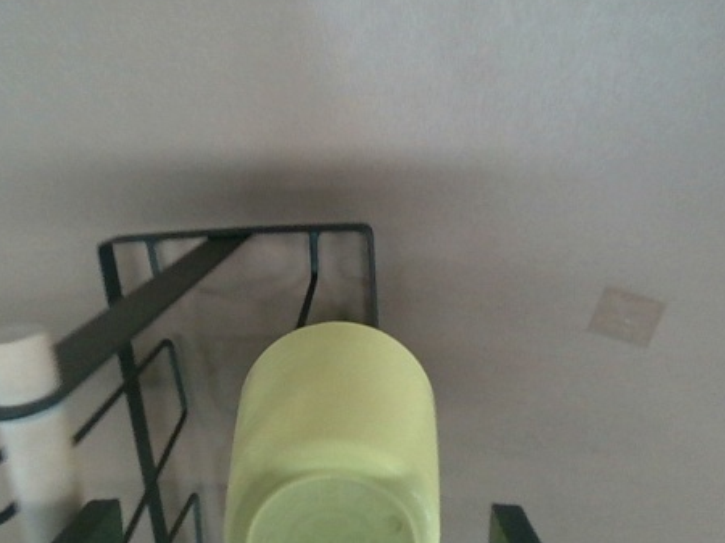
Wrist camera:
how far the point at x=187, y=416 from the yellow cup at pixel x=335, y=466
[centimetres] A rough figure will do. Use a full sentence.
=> Taking depth into account, the point at x=187, y=416 and the yellow cup at pixel x=335, y=466 are 20 centimeters apart.
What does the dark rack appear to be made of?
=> The rack appears to be made of dark coated metal.
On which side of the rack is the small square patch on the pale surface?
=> To the right of the rack
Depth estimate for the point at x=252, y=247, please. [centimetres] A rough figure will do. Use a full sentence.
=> The distance between the camera and the point at x=252, y=247 comes out to 29 centimeters.
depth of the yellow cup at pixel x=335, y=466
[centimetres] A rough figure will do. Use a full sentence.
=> Measured from the camera, the yellow cup at pixel x=335, y=466 is 15 centimeters away.
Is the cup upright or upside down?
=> Upside down
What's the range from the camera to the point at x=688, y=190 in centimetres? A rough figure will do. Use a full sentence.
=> The picture puts the point at x=688, y=190 at a depth of 27 centimeters.
